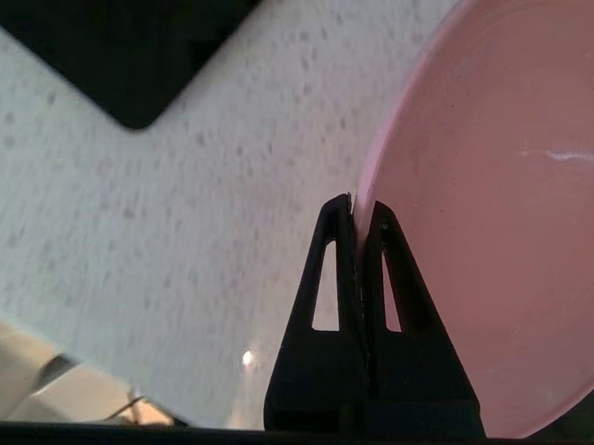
Query: Which of these two is further from the camera: point (180,103), point (239,274)?
A. point (180,103)
B. point (239,274)
Result: B
Query: Depth of point (65,31) from the viewer?
A. 5.6 cm
B. 8.7 cm
C. 13.5 cm
Result: C
Query: Tell me how far into the scene point (325,165) sits, measured from the camera.
A. 17.1 cm
B. 30.2 cm
C. 93.4 cm
D. 53.1 cm
Result: A
Query: Checking: how far is point (557,53) from my camera right now?
A. 14.6 cm
B. 41.8 cm
C. 24.7 cm
Result: A
Query: Estimate the distance from the camera to point (223,280).
A. 18.4 cm
B. 10.4 cm
Result: A
Query: How far is point (229,322) from where the picture was taken?
A. 19.2 cm
B. 5.3 cm
C. 2.7 cm
D. 10.1 cm
Result: A
